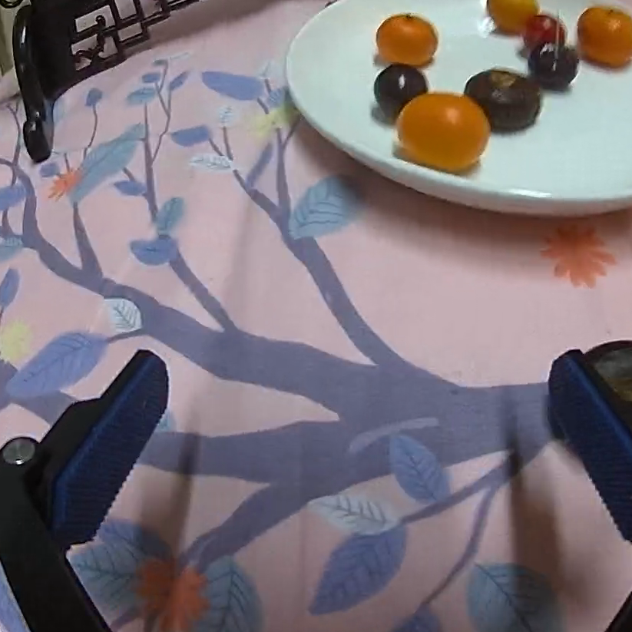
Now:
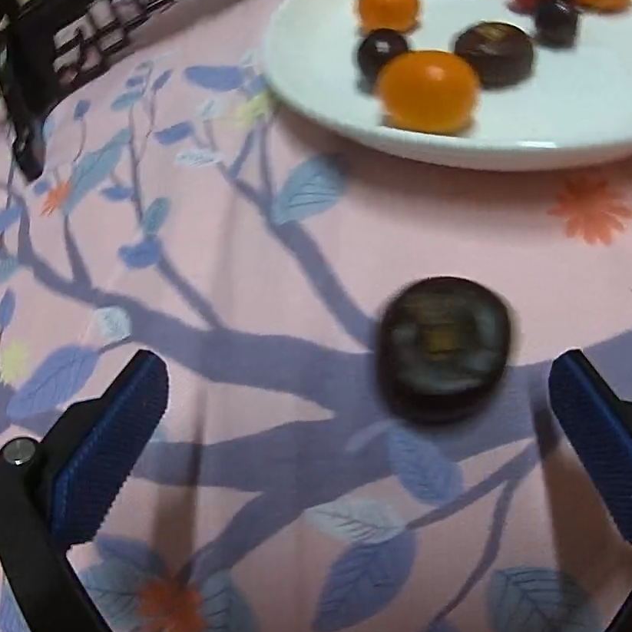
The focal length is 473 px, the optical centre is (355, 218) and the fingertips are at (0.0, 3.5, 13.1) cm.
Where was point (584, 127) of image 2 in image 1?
[579, 179]
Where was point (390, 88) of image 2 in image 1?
[407, 123]
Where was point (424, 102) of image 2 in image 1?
[439, 142]
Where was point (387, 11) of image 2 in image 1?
[406, 45]
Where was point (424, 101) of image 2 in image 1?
[439, 141]
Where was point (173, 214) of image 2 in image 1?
[187, 216]
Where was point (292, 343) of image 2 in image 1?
[304, 350]
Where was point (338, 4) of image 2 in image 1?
[359, 30]
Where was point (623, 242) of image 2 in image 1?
[603, 286]
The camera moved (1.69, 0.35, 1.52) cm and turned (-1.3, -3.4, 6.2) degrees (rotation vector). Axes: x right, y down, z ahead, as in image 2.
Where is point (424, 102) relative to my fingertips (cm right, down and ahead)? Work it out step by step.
Same point in image 1: (439, 142)
Lens distortion: small
Without the rotation = (439, 142) rotated by (1.3, 3.4, -6.2) degrees = (459, 120)
Disparity in x = 459 − 424 = 35 px
Pixels from centre = 459 − 355 = 104 px
Depth = (focal length × move right − pixels from centre × move ahead) ÷ disparity = (473 × 1.69 − 104 × 1.52) ÷ 35 = (799.37 − 158.08) ÷ 35 = 641.29 ÷ 35 = 18.3 cm
Right of the camera ≈ 2.8 cm
Down from the camera ≈ -4.6 cm
Offset = (right, down, depth) − fingertips = (2.8, -4.6, 18.3) − (0.0, 3.5, 13.1) = (2.8, -8.1, 5.2) cm
Would closing now pinch that exact spot? no
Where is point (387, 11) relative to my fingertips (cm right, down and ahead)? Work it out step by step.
Same point in image 1: (406, 45)
Lens distortion: significant, but it mostly cancels in the depth
Without the rotation = (406, 45) rotated by (1.3, 3.4, -6.2) degrees = (415, 25)
Disparity in x = 415 − 387 = 28 px
Pixels from centre = 415 − 355 = 60 px
Depth = (focal length × move right − pixels from centre × move ahead) ÷ disparity = (473 × 1.69 − 60 × 1.52) ÷ 28 = (799.37 − 91.2) ÷ 28 = 708.17 ÷ 28 = 25.3 cm
Right of the camera ≈ 1.9 cm
Down from the camera ≈ -11.9 cm
Offset = (right, down, depth) − fingertips = (1.9, -11.9, 25.3) − (0.0, 3.5, 13.1) = (1.9, -15.4, 12.2) cm
Would closing now pinch that exact spot? no
